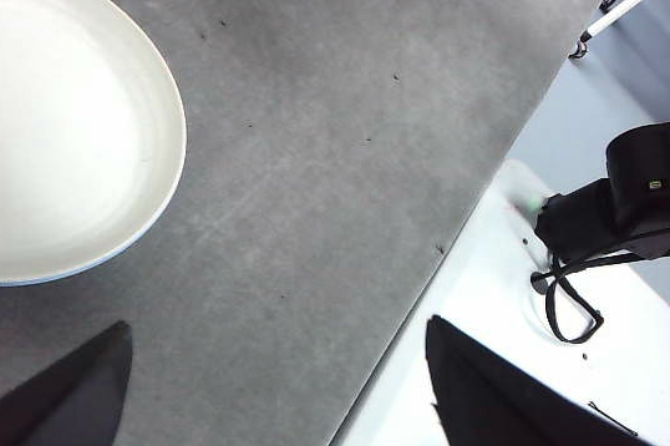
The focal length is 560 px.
Is the gripper more to the left than the white plate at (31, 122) is? Answer yes or no.
no

If we only count the gripper's forward direction, how far is the white plate from the fingertips?
8.6 inches

